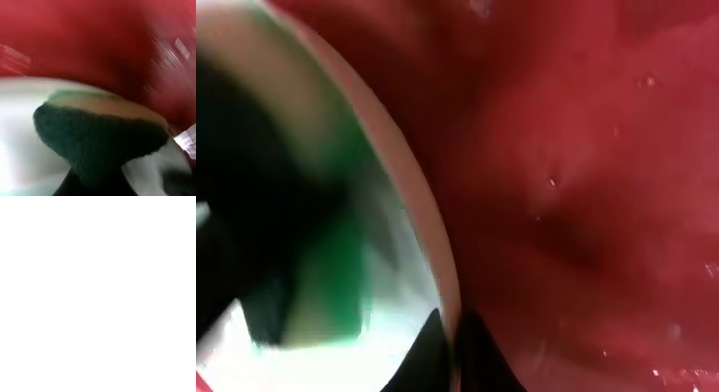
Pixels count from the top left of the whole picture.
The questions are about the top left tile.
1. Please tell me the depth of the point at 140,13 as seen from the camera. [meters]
The depth is 0.094 meters.
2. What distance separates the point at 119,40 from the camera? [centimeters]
About 9.3 centimeters from the camera.
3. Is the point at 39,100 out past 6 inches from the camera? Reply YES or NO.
NO.
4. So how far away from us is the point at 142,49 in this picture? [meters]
Its depth is about 0.098 meters.
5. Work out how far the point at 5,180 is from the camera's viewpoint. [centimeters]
I'd say 9.0 centimeters.
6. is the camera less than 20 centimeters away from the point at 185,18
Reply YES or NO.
YES.
